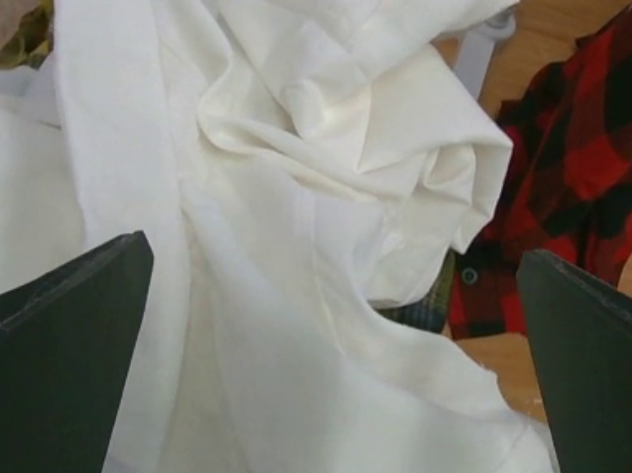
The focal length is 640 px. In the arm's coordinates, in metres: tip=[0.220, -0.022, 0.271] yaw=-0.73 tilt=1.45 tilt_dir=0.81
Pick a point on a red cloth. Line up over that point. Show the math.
Red cloth: pixel (609, 124)
Going straight down, the gripper lands at: (266, 345)
Offset right in the image ≈ 0.187 m
Offset up in the image ≈ 0.157 m
Image right, in the arm's axes = (cos(yaw), sin(yaw)) = (cos(-0.73), sin(-0.73)) = (0.745, -0.667)
Image up, in the arm's axes = (-sin(yaw), cos(yaw)) = (0.667, 0.745)
Move = offset right × image right + offset up × image up = 0.187 × (0.745, -0.667) + 0.157 × (0.667, 0.745) = (0.244, -0.008) m
Target = tip + move = (0.220, -0.022) + (0.244, -0.008) = (0.464, -0.030) m
Length of the move = √(0.244² + (-0.008)²) = 0.244 m
Lined up already (within 0.02 m)? 0.244 ≥ 0.02, so no
